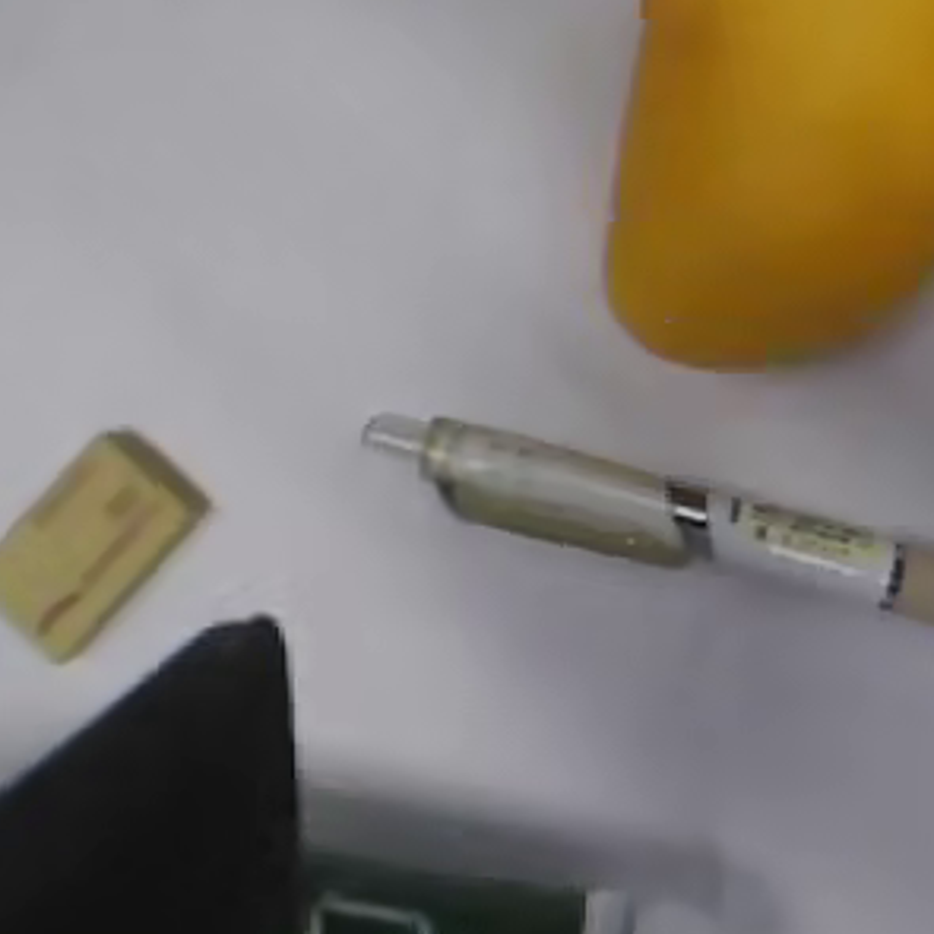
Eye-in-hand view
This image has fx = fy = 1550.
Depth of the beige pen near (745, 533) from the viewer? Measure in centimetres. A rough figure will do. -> around 26 centimetres
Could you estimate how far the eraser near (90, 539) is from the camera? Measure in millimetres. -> around 253 millimetres
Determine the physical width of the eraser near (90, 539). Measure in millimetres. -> around 22 millimetres
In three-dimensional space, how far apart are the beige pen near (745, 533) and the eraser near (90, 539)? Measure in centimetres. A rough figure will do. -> around 11 centimetres
